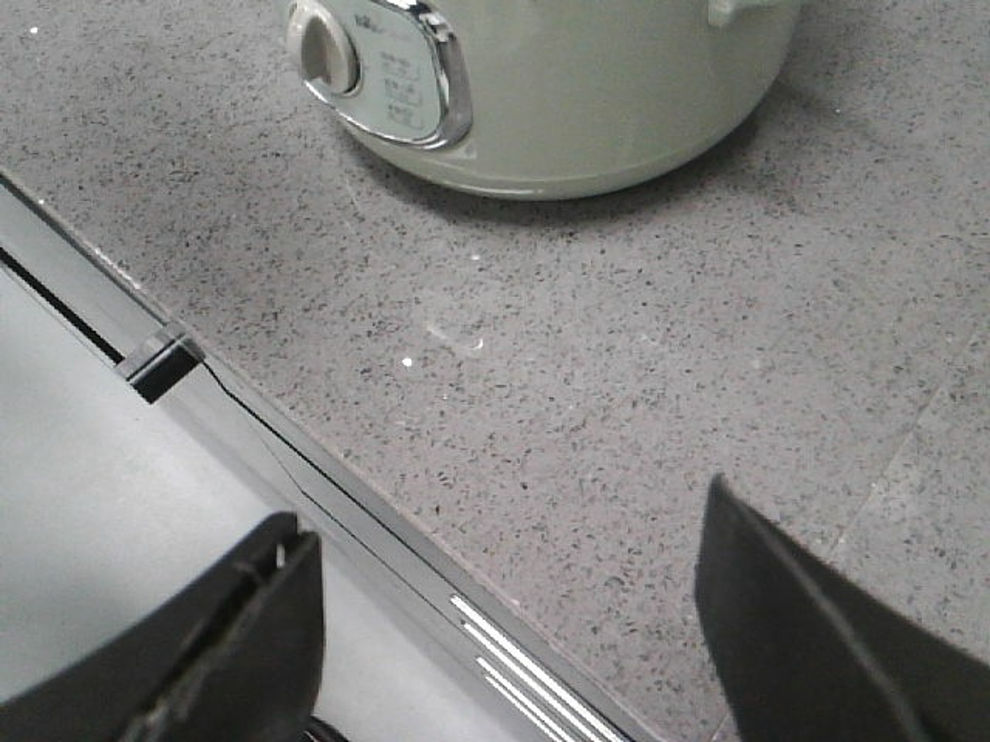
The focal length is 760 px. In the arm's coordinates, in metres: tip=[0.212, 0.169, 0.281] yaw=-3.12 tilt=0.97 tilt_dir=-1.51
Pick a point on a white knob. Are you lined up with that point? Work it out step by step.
White knob: pixel (317, 42)
Going straight down, the gripper lands at: (540, 739)
Offset right in the picture ≈ -0.073 m
Offset up in the picture ≈ 0.231 m
Picture right, in the arm's axes = (cos(yaw), sin(yaw)) = (cos(-3.12), sin(-3.12)) = (-1.000, -0.022)
Picture up, in the arm's axes = (-sin(yaw), cos(yaw)) = (0.022, -1.000)
Move = offset right × picture right + offset up × picture up = -0.073 × (-1.000, -0.022) + 0.231 × (0.022, -1.000) = (0.078, -0.229) m
Target = tip + move = (0.212, 0.169) + (0.078, -0.229) = (0.290, -0.060) m
Distance to move = √(0.078² + (-0.229)²) = 0.242 m
Lined up (within 0.02 m)? 0.242 ≥ 0.02, so no
